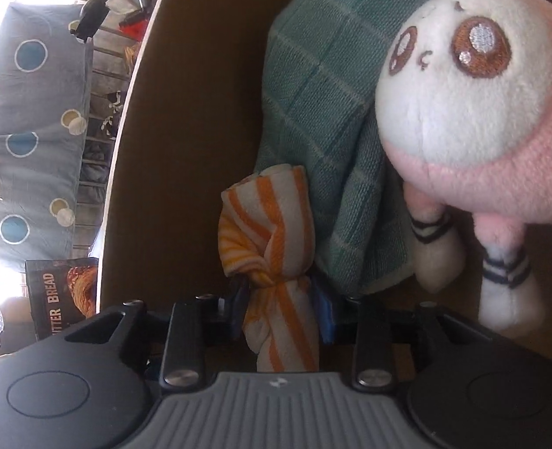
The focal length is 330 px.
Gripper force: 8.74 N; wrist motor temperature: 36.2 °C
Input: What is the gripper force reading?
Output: The gripper force is 8.74 N.
Input: quick check: the surface at (x=302, y=242) or the surface at (x=332, y=317) closer to cam?
Output: the surface at (x=332, y=317)
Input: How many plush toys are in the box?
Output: There is one plush toy in the box.
Input: Is the orange-and-white striped knotted towel @ (x=274, y=245) in excess of 18 cm from the lens?
Output: no
Input: Work out how far the orange-and-white striped knotted towel @ (x=274, y=245) is from the surface at (x=302, y=242). I need it in centimetres.
Output: 1.1 cm
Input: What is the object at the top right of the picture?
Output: A pink-and-white plush toy
Input: Compare the depth of the surface at (x=284, y=285) and the surface at (x=379, y=352); which is closer to the camera?
Output: the surface at (x=379, y=352)
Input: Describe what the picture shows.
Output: A black gripper is positioned around an orange-and-white striped cloth tied in the middle, inside a brown box that also holds a green checked cloth and a pink-and-white plush toy.
